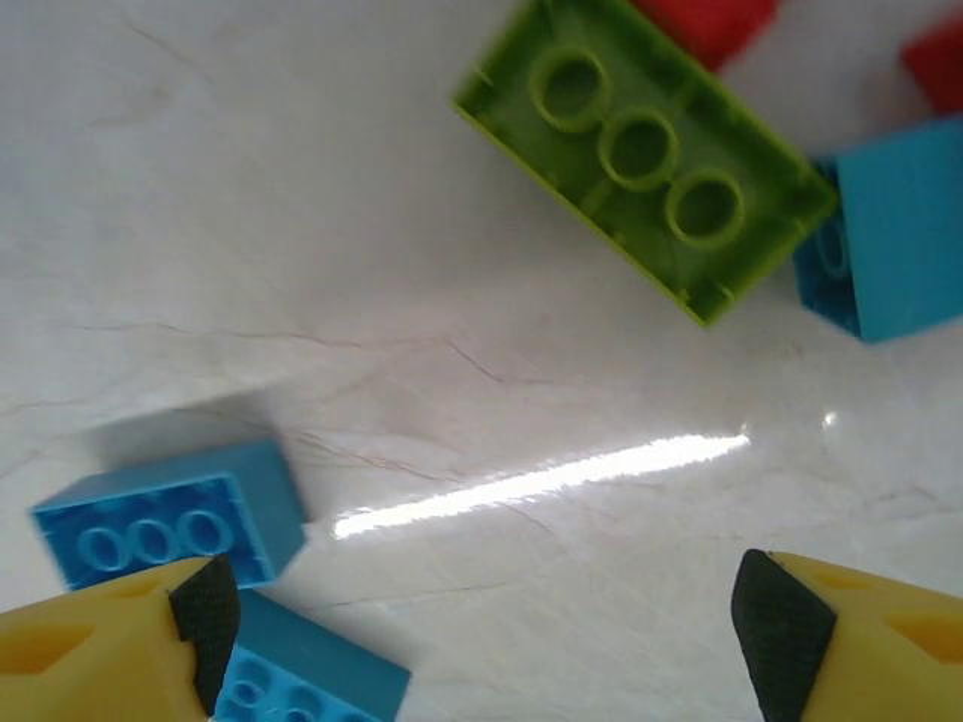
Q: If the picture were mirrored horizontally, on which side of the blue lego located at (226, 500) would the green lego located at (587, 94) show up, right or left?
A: left
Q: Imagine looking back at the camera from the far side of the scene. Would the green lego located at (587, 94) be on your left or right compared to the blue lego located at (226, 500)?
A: left
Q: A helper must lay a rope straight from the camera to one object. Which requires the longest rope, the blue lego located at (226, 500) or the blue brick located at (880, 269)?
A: the blue lego
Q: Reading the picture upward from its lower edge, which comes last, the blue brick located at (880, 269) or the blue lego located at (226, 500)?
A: the blue brick
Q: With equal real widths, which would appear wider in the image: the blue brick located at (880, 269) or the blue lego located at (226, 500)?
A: the blue brick
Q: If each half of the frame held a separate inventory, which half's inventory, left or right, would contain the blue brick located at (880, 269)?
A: right
